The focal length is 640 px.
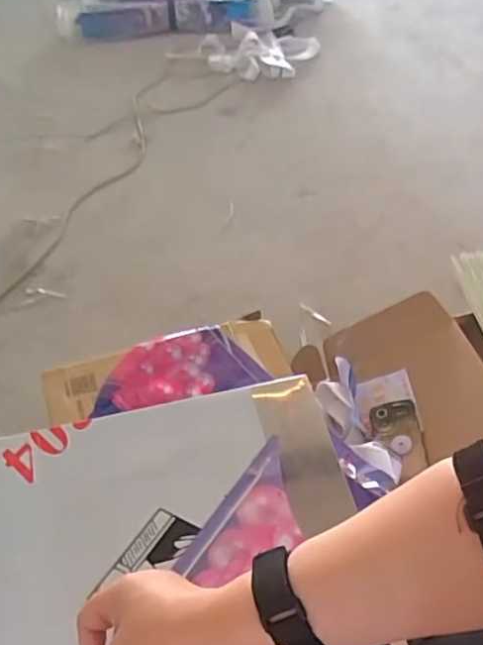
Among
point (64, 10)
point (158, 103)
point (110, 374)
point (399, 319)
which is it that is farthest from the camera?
point (64, 10)

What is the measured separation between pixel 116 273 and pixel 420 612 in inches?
44.23

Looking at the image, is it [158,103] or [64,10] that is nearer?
[158,103]

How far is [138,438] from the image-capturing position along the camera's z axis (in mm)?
571

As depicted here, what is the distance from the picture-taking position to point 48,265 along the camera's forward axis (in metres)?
1.430

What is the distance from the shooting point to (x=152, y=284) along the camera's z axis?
52.97 inches

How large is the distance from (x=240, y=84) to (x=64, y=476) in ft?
5.078

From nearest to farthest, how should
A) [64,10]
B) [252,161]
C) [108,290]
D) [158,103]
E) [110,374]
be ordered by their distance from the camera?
[110,374], [108,290], [252,161], [158,103], [64,10]

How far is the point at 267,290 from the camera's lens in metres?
1.358

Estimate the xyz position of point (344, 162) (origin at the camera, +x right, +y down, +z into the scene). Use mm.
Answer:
(267, -396, 1690)

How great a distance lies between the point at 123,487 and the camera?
21.34 inches

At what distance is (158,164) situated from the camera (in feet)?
5.403

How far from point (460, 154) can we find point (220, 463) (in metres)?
1.392

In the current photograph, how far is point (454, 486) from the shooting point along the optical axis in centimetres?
31.4

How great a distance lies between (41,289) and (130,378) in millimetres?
438

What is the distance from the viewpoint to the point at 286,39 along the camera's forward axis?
2.027 m

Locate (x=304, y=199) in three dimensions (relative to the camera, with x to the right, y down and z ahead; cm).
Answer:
(15.5, -28.7, 159.4)

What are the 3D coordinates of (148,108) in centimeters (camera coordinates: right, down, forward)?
(-24.4, -56.8, 189.5)

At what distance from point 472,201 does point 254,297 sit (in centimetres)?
62.4

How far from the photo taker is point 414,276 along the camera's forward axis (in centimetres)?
139.1

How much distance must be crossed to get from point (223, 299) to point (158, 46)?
104.7 centimetres

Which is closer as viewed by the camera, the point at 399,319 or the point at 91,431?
the point at 91,431
